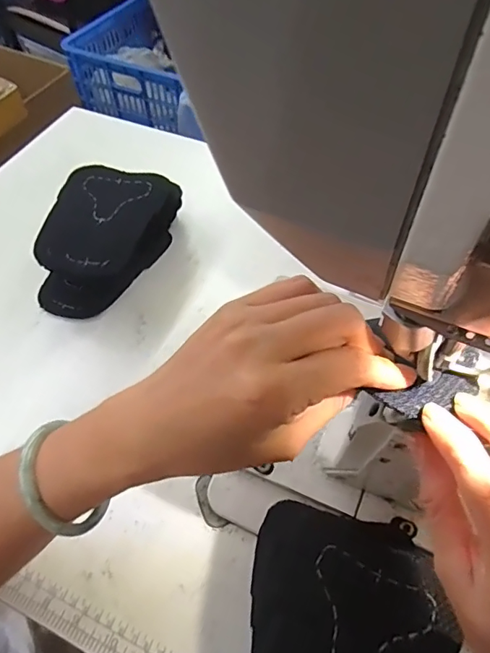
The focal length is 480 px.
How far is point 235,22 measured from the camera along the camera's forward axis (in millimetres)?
118

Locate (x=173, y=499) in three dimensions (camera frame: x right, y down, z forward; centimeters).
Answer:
(-5.6, 13.6, 37.8)

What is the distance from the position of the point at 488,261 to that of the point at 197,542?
0.300m

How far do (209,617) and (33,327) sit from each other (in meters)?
0.306

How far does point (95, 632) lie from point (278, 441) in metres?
0.235

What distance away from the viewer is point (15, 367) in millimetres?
465

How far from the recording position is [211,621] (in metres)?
0.331

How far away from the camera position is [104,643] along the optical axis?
1.062ft

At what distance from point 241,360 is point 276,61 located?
10.0 cm

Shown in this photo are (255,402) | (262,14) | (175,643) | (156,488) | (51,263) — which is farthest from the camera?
(51,263)

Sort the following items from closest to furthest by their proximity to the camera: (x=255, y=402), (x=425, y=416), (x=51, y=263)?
1. (x=255, y=402)
2. (x=425, y=416)
3. (x=51, y=263)

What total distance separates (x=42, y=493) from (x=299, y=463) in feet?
0.654

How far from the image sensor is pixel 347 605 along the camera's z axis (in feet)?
0.912

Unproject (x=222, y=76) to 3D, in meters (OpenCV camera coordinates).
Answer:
(-0.006, -0.063, 0.122)

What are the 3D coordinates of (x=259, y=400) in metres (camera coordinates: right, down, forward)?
(0.005, 0.027, 0.176)

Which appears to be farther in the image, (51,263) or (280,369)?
(51,263)

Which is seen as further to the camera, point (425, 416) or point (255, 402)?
point (425, 416)

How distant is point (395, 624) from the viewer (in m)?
0.272

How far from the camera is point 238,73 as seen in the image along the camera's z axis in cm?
12.5

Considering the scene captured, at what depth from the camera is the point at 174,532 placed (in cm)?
36.5

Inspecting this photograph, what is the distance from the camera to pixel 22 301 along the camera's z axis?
486mm

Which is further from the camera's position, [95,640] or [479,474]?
[95,640]

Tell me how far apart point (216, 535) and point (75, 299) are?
0.264 m
